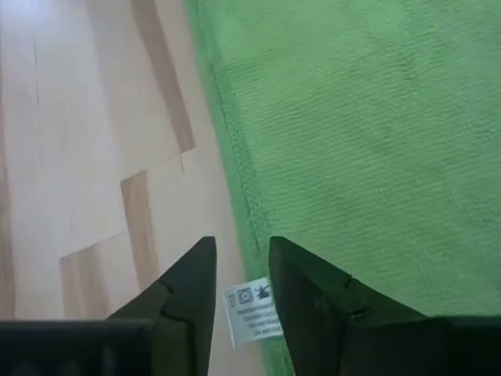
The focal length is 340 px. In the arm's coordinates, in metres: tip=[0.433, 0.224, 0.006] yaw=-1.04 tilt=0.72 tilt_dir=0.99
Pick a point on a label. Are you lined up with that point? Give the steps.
Label: pixel (247, 303)
Spot straight below the gripper: (262, 254)
Error right in the picture ≈ -0.007 m
Error up in the picture ≈ -0.019 m
Picture right, in the arm's axes = (cos(yaw), sin(yaw)) = (cos(-1.04), sin(-1.04)) = (0.506, -0.862)
Picture up, in the arm's axes = (-sin(yaw), cos(yaw)) = (0.862, 0.506)
Move = error right * picture right + error up * picture up = -0.007 * (0.506, -0.862) + (-0.019) * (0.862, 0.506) = (-0.020, -0.004) m
Target = tip + move = (0.433, 0.224) + (-0.020, -0.004) = (0.413, 0.220) m
Length of the move = sqrt((-0.020)^2 + (-0.004)^2) = 0.02040 m
Lined up (within 0.02 m)? 0.02040 >= 0.02, so no
